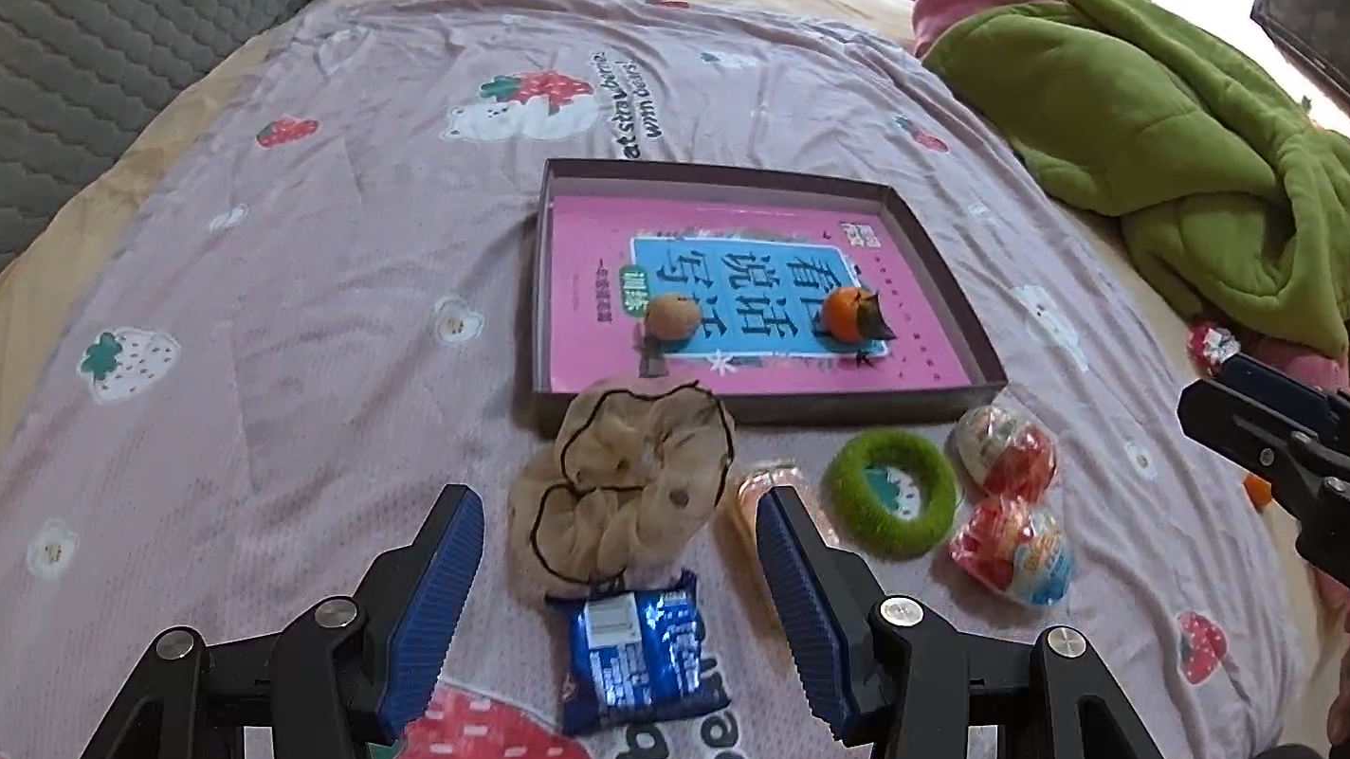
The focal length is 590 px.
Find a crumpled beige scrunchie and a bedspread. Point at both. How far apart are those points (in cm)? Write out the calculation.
Crumpled beige scrunchie: at (626, 483), depth ≈ 25.1 cm
Bedspread: at (275, 360), depth ≈ 30.5 cm
Offset across the image ≈ 21.5 cm
Depth offset = 30.5 - 25.1 = 5.4 cm
Straight-line distance = √(offset across the image² + depth offset²) = √(21.5² + 5.4²) = 22.2 cm
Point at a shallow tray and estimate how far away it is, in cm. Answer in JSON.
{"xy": [957, 303], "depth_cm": 38.1}
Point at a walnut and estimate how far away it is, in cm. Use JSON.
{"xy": [670, 319], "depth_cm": 34.2}
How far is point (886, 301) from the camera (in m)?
0.403
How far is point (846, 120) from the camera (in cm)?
59.7
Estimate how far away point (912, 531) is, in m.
0.255
